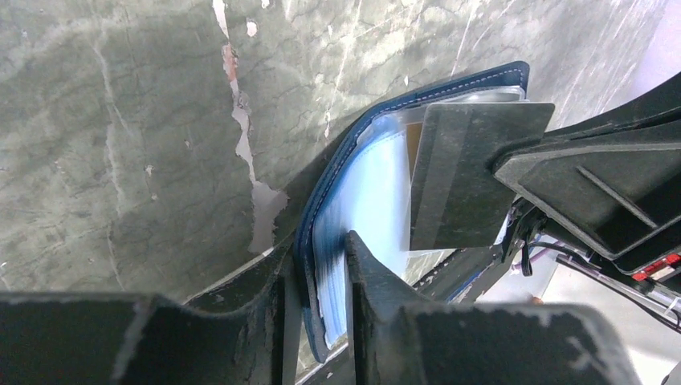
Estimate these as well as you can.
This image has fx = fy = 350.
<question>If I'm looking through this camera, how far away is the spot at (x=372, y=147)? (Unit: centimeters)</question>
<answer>Roughly 15 centimeters from the viewpoint.</answer>
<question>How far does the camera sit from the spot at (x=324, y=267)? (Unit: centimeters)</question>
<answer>About 15 centimeters from the camera.</answer>
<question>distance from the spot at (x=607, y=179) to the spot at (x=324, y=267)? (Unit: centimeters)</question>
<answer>They're about 13 centimeters apart.</answer>
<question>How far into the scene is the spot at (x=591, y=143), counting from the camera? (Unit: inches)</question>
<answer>Close to 6 inches.</answer>
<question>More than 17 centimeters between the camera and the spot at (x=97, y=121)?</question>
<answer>No.</answer>
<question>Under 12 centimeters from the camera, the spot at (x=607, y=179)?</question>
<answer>No.</answer>
